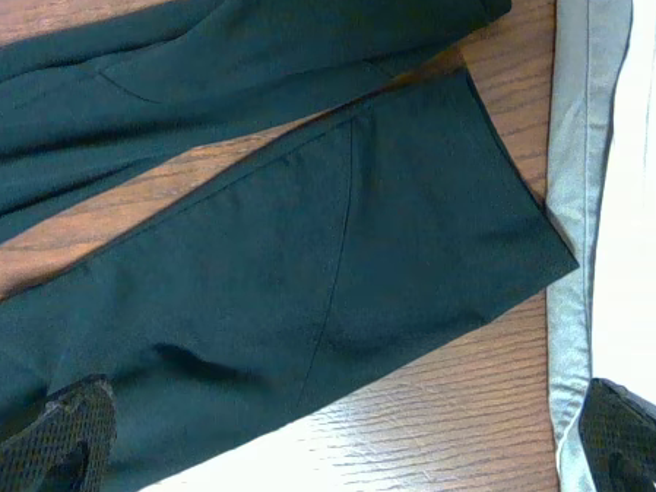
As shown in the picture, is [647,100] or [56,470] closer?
[56,470]

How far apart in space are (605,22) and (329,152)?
153 millimetres

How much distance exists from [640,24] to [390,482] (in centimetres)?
26.7

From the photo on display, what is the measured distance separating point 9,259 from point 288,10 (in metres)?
0.21

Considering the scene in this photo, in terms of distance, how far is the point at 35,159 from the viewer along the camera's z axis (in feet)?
0.87

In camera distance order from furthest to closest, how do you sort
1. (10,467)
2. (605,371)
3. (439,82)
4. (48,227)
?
(48,227)
(439,82)
(605,371)
(10,467)

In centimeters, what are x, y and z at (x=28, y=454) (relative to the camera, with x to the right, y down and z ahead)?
(-4.5, 3.1, 7.2)

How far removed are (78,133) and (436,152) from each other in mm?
195

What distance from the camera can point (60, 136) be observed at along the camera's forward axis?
265mm

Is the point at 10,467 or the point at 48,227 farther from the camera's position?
the point at 48,227

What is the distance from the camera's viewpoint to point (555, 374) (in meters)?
0.24

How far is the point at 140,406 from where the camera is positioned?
0.27m

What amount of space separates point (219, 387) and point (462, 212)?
0.16 meters

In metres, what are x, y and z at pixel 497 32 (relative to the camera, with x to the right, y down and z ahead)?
(0.089, -0.111, 0.242)

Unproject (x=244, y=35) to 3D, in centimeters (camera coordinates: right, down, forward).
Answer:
(-4.4, -11.2, 25.2)

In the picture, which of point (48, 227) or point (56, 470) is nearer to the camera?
point (56, 470)

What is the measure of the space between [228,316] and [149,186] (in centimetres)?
8.3

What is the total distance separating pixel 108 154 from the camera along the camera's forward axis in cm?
26.2

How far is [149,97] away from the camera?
259 millimetres

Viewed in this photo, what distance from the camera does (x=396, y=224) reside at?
0.816 feet

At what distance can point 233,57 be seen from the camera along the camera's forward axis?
0.25 m

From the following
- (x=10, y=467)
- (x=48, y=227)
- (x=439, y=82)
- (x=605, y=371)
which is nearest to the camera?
(x=10, y=467)

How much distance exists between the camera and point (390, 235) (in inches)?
9.81
